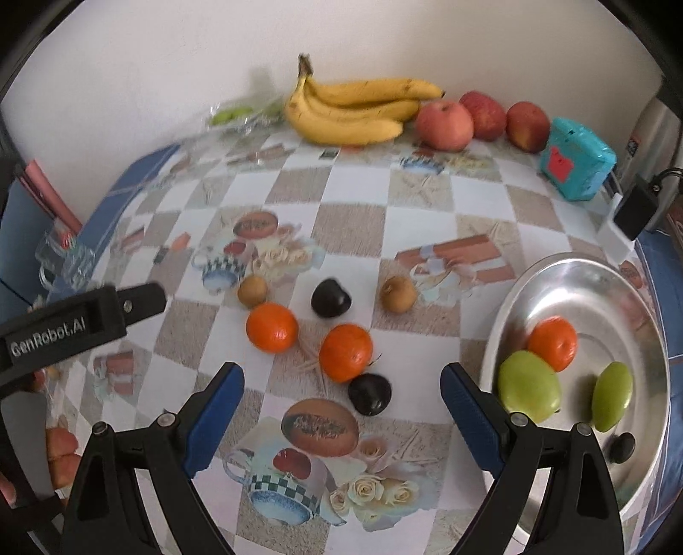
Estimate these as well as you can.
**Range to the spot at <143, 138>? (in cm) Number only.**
45.1

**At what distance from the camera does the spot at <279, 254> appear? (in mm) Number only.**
230

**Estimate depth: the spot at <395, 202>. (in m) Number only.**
0.238

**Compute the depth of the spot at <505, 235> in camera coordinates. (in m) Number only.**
0.203

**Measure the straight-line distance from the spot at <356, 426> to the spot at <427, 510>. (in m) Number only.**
0.079

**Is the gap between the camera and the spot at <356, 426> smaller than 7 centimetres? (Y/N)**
N.

